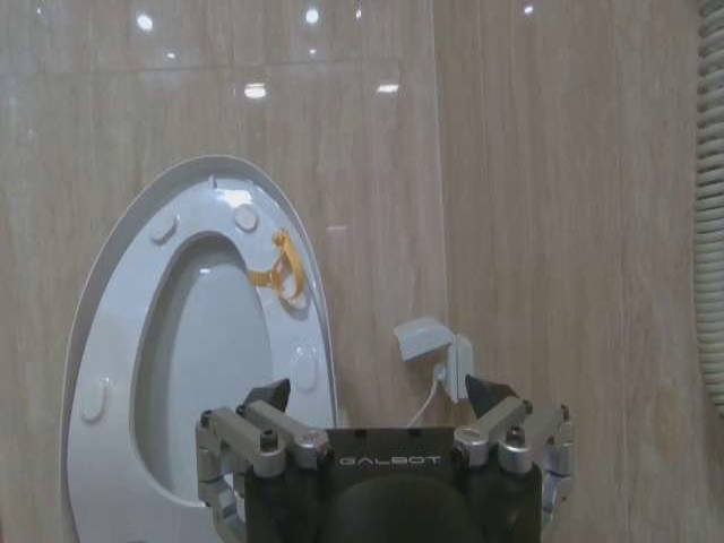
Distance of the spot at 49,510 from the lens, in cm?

~78 cm

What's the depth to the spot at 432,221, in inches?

~35 in

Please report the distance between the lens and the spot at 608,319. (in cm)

~39 cm

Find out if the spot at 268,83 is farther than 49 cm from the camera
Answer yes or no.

yes

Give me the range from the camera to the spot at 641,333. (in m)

~0.35 m

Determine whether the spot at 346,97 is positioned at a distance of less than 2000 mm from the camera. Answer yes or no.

yes

